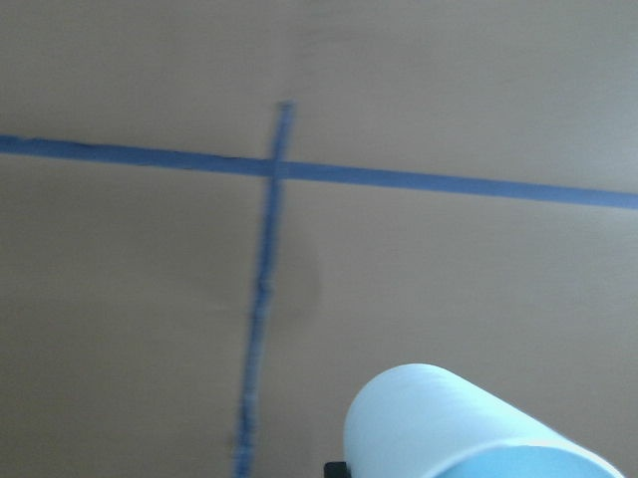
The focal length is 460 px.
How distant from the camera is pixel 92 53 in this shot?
0.243m

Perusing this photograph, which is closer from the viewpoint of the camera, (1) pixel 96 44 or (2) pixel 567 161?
(1) pixel 96 44

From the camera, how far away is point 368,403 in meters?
0.178

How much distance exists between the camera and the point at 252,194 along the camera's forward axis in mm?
259

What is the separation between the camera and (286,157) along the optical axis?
261 millimetres

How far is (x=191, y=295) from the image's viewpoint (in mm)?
256

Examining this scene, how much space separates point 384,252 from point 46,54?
0.211m

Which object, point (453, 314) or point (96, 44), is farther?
point (453, 314)

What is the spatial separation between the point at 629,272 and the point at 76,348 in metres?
0.334

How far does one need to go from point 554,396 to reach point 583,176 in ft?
0.458

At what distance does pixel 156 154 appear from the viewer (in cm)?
25.1

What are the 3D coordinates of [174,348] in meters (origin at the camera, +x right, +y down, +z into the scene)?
(-0.080, 0.059, 0.256)

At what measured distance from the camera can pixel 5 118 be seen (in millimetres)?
239

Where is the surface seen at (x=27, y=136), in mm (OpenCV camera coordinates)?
(-152, -54, 241)

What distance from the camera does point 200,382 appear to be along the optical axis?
0.258 metres

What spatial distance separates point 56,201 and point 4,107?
0.179ft

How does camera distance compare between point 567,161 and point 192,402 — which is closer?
point 192,402

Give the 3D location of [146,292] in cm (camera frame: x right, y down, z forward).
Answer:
(-9.4, 2.8, 25.2)

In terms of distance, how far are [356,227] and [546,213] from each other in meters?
0.120

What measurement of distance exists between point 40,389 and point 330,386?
158mm

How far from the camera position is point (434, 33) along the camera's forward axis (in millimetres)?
270
